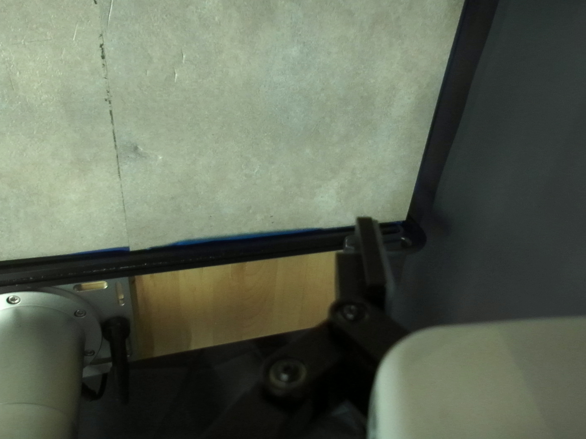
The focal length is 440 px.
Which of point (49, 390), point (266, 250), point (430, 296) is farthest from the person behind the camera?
point (430, 296)

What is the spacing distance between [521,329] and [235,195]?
14.40 inches

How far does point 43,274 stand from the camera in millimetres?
400

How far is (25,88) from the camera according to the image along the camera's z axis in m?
0.33

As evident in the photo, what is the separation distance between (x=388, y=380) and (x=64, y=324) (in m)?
0.40

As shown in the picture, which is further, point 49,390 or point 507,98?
point 507,98

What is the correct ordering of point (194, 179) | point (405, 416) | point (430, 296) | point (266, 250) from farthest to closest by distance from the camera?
point (430, 296)
point (266, 250)
point (194, 179)
point (405, 416)

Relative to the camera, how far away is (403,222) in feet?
1.68

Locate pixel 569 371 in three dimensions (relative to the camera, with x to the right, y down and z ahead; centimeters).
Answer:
(4.5, 2.5, 6.8)

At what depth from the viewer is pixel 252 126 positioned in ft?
1.29

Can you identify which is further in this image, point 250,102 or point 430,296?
point 430,296

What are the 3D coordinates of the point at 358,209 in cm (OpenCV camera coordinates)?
(7.4, -1.1, 48.5)

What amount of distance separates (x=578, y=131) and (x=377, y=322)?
1.150ft

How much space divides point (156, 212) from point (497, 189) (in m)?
0.34

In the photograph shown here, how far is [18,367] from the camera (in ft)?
1.14

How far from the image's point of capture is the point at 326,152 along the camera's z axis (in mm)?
432

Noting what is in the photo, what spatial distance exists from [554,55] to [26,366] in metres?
0.51

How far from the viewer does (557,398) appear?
64mm

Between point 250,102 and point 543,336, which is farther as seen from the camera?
point 250,102

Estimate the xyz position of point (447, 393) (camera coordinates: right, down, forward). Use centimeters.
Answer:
(2.5, 2.8, 6.8)

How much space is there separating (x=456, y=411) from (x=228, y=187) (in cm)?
37.0

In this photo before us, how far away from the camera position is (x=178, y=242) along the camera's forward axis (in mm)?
433

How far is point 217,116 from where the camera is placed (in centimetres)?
38.0
